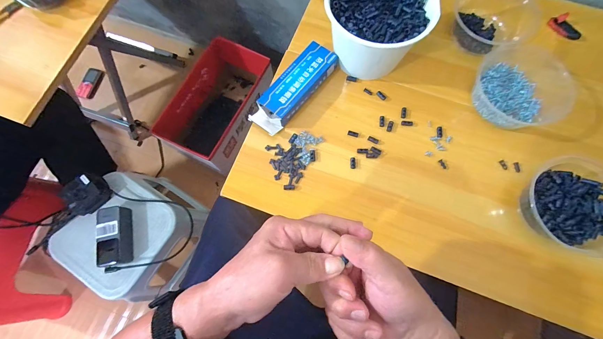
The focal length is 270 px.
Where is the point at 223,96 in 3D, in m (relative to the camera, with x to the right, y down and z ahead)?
(-0.296, -0.276, 1.029)

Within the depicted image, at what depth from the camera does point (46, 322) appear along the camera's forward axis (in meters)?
0.869

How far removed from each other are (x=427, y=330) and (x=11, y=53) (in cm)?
87.7

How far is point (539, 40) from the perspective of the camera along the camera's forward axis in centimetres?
52.5

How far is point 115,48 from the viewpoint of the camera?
83.6cm

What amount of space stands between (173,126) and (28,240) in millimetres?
492

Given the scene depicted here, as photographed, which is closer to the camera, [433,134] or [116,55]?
[433,134]

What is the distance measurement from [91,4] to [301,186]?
56.8 cm

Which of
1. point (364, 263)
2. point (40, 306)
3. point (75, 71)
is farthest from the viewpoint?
point (75, 71)

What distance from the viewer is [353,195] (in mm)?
438

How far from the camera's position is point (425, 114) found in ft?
1.533

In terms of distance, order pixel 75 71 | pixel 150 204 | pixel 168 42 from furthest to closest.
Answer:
pixel 168 42, pixel 75 71, pixel 150 204

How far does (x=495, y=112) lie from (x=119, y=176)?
2.727ft

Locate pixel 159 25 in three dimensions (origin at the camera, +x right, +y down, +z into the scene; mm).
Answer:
(-606, -615, 1154)

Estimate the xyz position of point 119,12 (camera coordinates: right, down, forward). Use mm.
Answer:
(-704, -608, 1046)

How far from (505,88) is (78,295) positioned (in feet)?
4.277

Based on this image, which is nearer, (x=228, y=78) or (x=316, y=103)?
(x=316, y=103)

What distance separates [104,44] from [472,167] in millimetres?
994

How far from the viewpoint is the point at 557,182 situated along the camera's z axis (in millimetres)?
385

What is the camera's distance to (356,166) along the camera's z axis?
44.6cm

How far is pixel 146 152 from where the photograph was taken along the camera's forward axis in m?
1.017

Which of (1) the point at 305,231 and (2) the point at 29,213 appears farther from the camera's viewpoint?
(2) the point at 29,213

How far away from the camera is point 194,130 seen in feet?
3.261
